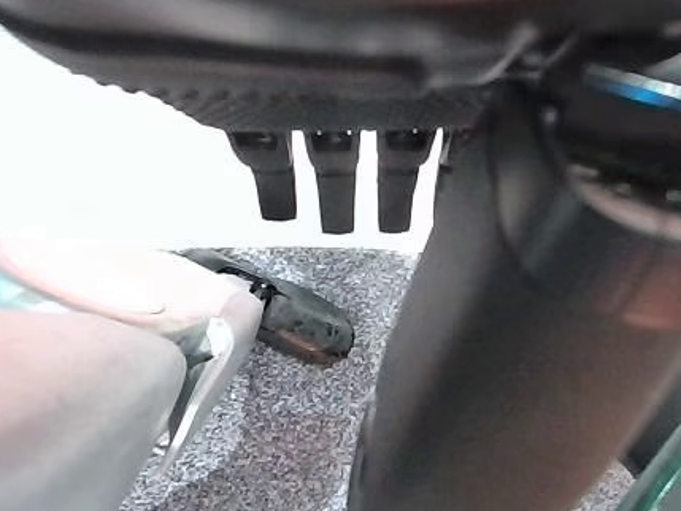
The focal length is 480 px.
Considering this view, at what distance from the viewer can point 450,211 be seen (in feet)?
0.21

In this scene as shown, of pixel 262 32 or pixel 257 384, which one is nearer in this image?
pixel 262 32

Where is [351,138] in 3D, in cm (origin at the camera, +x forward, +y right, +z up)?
(13.5, 0.3, 3.3)

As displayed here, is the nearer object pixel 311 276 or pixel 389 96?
pixel 389 96

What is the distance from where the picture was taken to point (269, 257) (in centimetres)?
51.2

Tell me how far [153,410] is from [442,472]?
0.365 ft

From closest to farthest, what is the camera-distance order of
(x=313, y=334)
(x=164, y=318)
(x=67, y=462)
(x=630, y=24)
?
(x=630, y=24), (x=67, y=462), (x=164, y=318), (x=313, y=334)

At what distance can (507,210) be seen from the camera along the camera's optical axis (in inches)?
2.01

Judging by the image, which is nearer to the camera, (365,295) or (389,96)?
(389,96)

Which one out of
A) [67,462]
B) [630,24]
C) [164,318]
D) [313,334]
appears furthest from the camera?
[313,334]

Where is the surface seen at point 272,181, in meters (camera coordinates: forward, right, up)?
(0.156, -0.022, 0.024)

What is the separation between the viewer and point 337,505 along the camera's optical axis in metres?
0.50

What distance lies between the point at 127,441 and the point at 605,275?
131mm

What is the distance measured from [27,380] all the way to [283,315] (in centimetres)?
36.8

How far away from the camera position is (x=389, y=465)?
0.07m

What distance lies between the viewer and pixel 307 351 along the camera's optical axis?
0.49 meters

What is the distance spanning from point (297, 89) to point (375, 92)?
1.1 centimetres

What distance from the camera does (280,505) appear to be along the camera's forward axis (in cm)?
49.1

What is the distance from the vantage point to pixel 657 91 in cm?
5.1

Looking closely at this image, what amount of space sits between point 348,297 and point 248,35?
474mm

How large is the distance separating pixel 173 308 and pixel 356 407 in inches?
13.64

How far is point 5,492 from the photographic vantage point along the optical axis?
0.09 metres

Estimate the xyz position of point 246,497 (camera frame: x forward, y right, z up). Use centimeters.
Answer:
(48.7, -9.3, -24.1)
